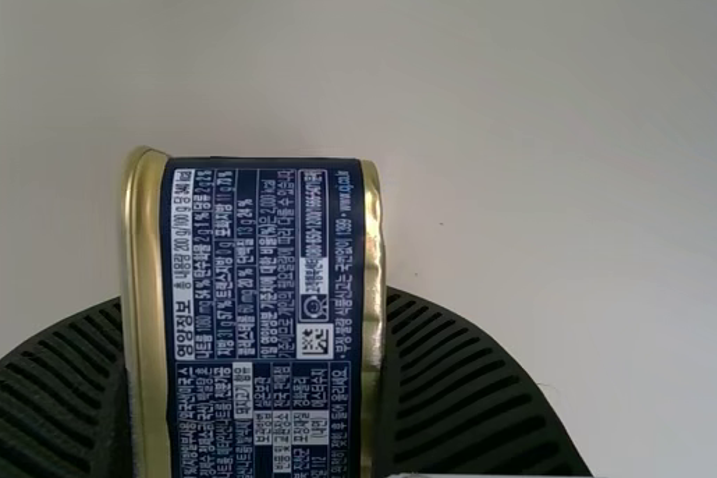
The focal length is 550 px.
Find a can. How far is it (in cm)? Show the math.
Pixel: (263, 385)
Edges: (128, 369), (380, 365)
Size in the image = sqrt((380 - 128)^2 + (369 - 365)^2) = 252 px
Physical size: about 4.6 cm
Depth = focal length * physical size / size in the image = 550 * 4.6 / 252 = 10.0 cm
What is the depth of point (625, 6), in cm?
16.9
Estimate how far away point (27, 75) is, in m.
0.200
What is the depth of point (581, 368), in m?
0.169
